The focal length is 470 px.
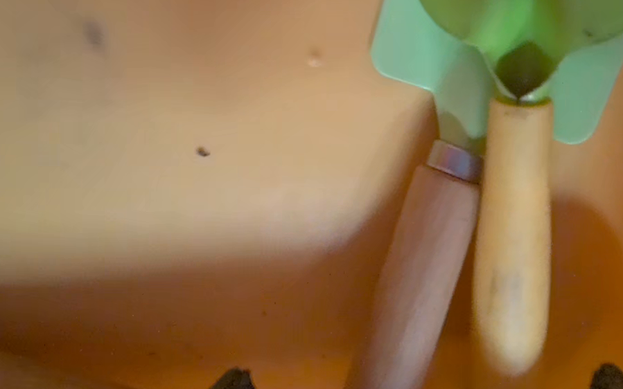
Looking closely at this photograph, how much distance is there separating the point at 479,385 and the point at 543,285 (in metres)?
0.042

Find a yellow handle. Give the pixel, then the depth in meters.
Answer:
[513,240], 0.127 meters

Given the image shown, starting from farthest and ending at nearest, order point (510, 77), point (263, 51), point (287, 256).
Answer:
point (287, 256)
point (263, 51)
point (510, 77)

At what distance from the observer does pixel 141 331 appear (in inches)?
6.81

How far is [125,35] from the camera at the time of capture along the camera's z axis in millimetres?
140

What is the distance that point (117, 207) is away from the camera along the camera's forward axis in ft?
0.521

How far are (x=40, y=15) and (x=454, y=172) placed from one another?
120mm

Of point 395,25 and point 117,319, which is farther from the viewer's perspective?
point 117,319

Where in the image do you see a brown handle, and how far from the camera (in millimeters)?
[408, 297], 141 millimeters

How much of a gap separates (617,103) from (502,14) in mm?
60

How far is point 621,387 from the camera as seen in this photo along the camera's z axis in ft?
0.267

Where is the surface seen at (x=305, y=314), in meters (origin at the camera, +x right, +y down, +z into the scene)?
(0.000, 0.037, 0.171)

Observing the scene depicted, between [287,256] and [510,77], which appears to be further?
[287,256]

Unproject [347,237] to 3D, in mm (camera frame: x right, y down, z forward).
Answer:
(13, 13, 161)

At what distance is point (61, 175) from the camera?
0.511ft

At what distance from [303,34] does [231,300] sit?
8.5cm

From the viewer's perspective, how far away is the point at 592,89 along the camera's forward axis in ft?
0.434

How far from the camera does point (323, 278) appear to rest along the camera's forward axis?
6.54 inches

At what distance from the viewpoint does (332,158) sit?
5.95 inches
